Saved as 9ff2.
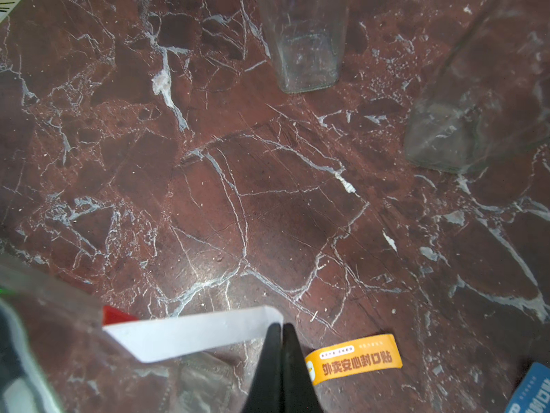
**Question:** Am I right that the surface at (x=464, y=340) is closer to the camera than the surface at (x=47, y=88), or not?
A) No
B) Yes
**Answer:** B

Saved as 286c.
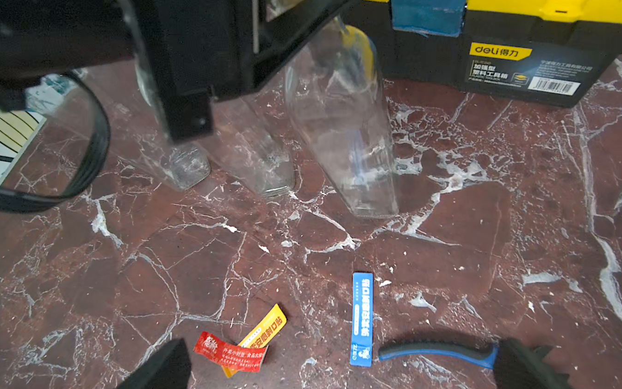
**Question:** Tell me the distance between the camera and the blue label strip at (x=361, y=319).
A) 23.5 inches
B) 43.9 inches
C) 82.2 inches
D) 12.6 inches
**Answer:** D

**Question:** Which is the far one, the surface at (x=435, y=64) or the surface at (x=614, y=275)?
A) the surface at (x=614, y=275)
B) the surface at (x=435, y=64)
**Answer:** B

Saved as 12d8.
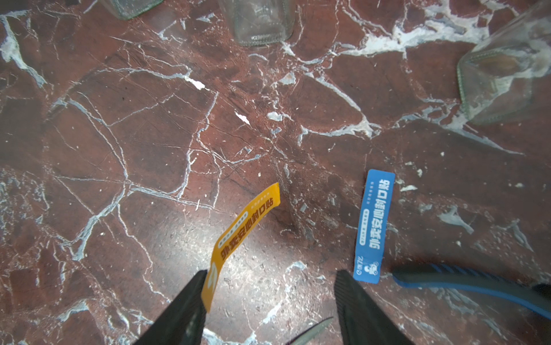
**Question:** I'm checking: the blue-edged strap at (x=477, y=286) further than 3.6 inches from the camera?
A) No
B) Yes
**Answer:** B

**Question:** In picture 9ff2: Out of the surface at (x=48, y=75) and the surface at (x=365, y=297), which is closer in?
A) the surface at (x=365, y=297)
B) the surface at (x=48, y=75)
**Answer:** A

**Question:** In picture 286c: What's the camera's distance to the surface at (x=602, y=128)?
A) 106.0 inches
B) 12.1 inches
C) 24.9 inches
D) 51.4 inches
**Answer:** B

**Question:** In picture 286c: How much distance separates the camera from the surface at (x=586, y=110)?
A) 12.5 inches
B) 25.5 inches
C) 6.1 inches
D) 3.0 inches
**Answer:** A

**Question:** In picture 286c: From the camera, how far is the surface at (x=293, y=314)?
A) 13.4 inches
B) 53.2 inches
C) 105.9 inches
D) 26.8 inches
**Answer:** A

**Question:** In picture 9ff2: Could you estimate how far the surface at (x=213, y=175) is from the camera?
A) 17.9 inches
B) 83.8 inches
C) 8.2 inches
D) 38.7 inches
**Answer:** C

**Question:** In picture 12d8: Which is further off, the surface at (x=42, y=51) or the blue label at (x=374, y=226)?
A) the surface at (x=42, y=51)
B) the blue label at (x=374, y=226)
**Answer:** A

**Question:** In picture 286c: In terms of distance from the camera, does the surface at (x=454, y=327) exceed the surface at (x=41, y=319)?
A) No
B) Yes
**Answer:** A

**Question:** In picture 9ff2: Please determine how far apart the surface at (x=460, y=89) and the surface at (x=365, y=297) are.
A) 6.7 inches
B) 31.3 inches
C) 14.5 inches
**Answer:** A

